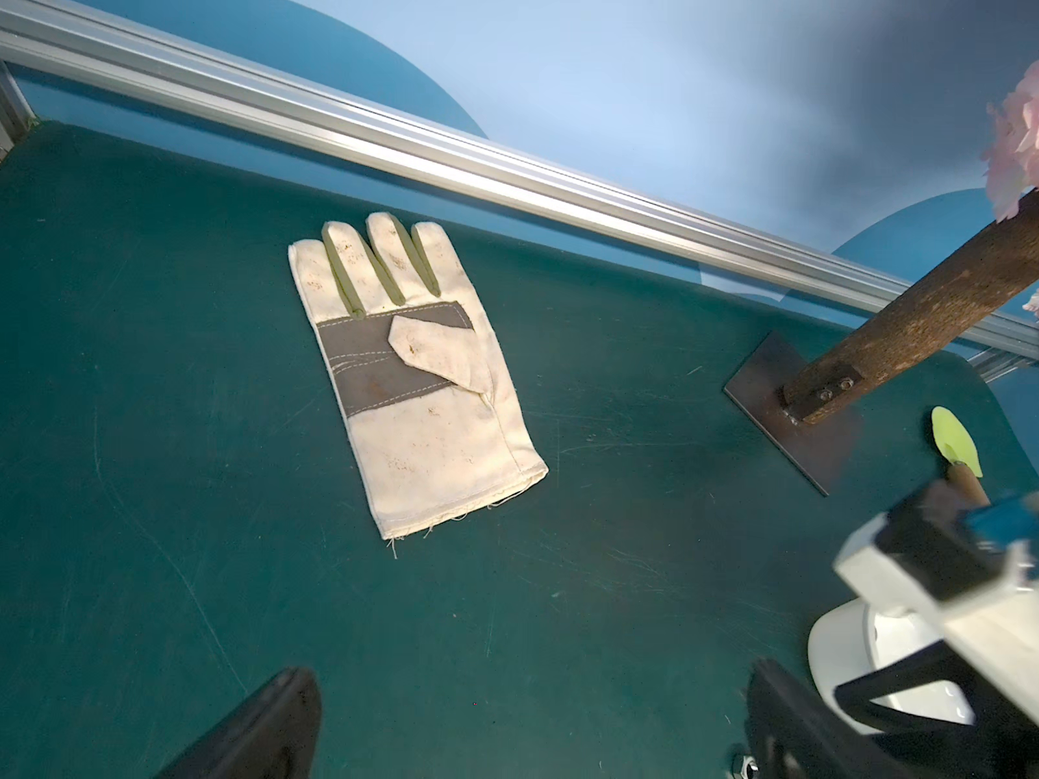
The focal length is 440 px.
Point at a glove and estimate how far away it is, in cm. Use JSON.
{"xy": [445, 456], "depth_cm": 30.6}
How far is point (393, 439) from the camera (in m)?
0.299
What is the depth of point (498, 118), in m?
0.359
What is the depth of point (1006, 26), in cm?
31.4
